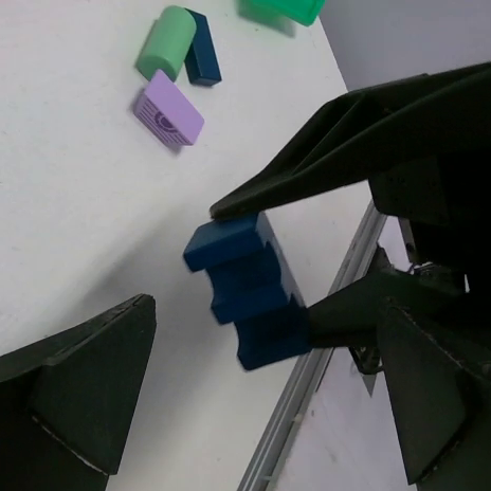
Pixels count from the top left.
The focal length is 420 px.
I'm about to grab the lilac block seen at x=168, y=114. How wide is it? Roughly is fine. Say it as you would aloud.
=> Four centimetres.
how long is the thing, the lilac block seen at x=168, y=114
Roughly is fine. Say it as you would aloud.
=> Five centimetres.
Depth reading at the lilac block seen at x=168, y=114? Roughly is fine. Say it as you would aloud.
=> Thirty-one centimetres.
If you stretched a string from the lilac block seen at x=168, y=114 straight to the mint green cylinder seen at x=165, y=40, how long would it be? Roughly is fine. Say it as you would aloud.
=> Six centimetres.
